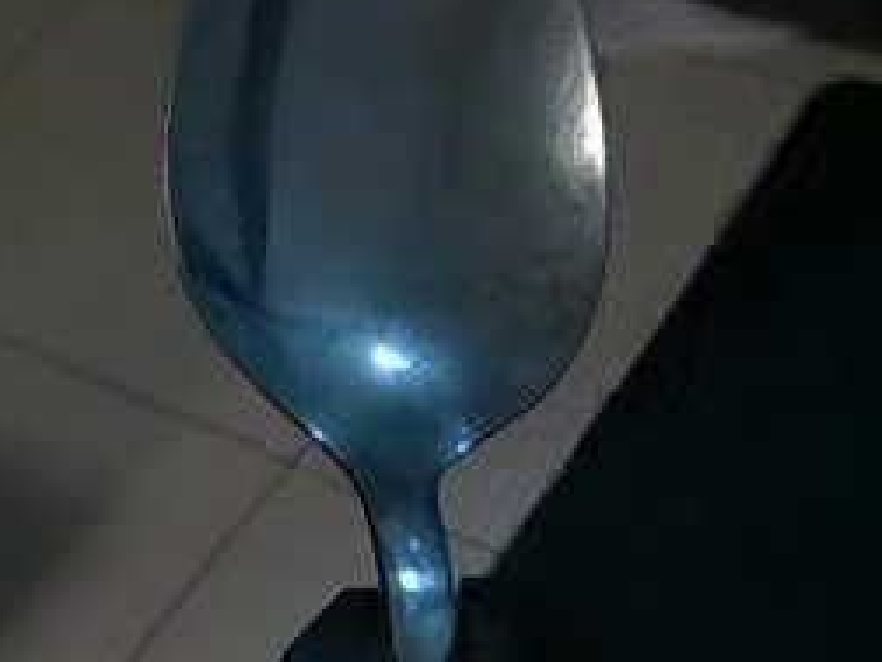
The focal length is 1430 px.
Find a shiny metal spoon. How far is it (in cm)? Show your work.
Position in the image: (386, 155)
Endpoints: (218, 341), (579, 341)
Size in the image = 579 - 218 = 361 px
True size ≈ 3.2 cm
Depth = focal length × true size / size in the image = 1430 × 3.2 / 361 = 12.7 cm
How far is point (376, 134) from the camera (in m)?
0.12
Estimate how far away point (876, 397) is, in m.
0.93
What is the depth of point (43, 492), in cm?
101.3
